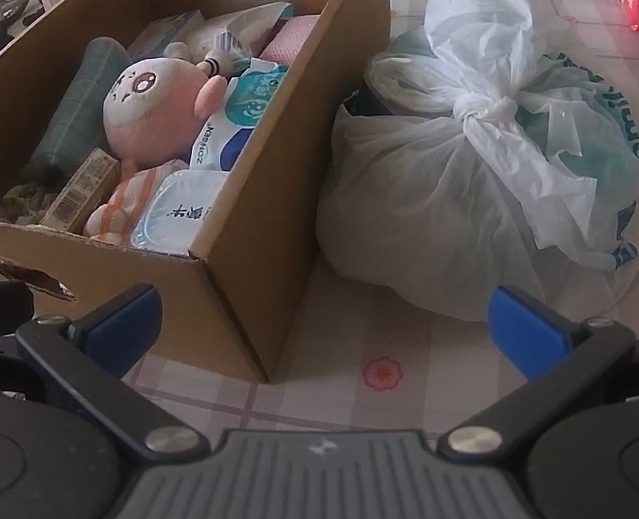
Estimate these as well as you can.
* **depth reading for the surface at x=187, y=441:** 61 millimetres
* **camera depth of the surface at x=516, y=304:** 112 millimetres
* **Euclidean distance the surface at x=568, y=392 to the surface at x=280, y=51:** 419 millimetres
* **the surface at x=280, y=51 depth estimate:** 427 millimetres
